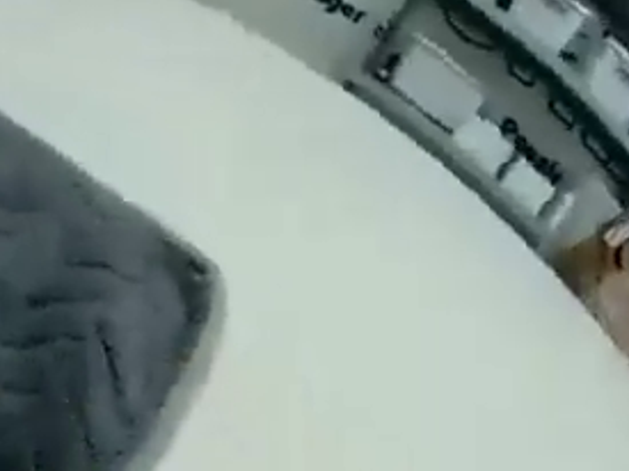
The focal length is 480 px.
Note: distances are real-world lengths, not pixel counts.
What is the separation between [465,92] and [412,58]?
0.874ft

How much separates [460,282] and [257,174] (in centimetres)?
20.4

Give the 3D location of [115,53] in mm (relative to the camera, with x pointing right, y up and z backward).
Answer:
(-156, 159, -362)

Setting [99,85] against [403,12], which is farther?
[403,12]

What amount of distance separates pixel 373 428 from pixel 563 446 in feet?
0.727

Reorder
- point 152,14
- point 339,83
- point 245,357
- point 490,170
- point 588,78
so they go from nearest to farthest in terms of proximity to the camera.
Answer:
1. point 245,357
2. point 152,14
3. point 588,78
4. point 490,170
5. point 339,83

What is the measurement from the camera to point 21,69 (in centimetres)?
25.4

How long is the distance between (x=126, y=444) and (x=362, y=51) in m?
2.539

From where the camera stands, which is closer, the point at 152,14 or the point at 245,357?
the point at 245,357

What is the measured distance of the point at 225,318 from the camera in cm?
18.0

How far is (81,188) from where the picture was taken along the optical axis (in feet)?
0.612

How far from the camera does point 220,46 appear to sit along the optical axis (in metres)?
0.581

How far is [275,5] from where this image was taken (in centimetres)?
242.4

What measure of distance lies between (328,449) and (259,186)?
0.590 ft

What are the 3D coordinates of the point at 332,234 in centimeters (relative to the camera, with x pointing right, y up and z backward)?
(1.2, 0.1, -30.8)

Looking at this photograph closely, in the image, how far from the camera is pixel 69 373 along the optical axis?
117 mm

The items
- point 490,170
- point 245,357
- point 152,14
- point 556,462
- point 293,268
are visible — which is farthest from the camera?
point 490,170

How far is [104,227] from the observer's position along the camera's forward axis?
17.5 centimetres

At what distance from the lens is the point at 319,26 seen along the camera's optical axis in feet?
7.951

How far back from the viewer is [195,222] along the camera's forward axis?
8.79 inches

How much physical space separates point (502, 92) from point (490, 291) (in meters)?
2.192

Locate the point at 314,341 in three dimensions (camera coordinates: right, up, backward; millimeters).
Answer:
(0, -46, -207)

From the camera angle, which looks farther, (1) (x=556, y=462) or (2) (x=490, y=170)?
(2) (x=490, y=170)
